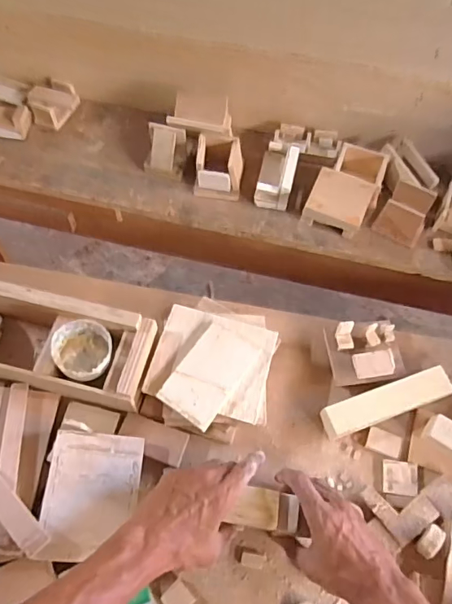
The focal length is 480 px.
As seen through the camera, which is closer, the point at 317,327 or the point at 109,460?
the point at 109,460

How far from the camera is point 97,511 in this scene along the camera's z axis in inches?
20.26

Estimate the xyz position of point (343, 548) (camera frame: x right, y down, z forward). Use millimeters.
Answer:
(113, 236, 463)

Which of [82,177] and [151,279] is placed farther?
[151,279]

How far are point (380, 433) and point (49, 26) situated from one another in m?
0.76

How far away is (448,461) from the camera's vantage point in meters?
0.59

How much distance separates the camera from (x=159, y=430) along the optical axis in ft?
1.92

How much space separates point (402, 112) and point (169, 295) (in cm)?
43.5

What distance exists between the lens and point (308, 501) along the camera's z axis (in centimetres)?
48.4

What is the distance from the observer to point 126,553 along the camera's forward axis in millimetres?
423

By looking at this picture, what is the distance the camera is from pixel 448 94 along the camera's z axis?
2.211 ft

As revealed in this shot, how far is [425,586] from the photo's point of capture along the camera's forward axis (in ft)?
1.73

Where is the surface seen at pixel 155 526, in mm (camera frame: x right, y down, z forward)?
(-66, 210, 451)

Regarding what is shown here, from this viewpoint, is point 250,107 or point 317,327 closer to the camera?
point 317,327

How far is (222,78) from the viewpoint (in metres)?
0.73

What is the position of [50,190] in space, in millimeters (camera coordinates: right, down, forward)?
(-269, -171, 739)

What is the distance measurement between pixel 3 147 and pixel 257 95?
16.17 inches

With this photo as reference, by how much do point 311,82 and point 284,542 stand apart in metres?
0.62

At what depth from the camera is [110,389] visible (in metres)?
0.55

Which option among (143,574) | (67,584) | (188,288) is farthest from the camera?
(188,288)

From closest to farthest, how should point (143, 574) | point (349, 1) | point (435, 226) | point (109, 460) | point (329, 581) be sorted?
point (143, 574), point (329, 581), point (109, 460), point (349, 1), point (435, 226)

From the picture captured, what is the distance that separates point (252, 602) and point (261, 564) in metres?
0.04

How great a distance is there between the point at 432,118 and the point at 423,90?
5.2cm
